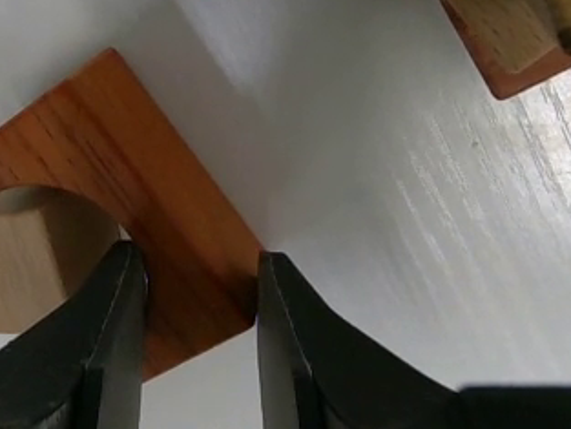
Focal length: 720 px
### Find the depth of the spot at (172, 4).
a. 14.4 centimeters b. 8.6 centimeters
a.

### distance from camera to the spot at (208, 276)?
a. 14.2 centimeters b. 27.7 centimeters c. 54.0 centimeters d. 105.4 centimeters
a.

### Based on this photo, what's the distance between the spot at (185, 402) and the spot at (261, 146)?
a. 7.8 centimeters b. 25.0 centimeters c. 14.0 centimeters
a.

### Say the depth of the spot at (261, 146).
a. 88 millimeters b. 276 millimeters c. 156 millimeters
c.

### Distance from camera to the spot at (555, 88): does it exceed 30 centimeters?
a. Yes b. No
b.

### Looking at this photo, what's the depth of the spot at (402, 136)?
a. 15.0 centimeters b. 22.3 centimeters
a.

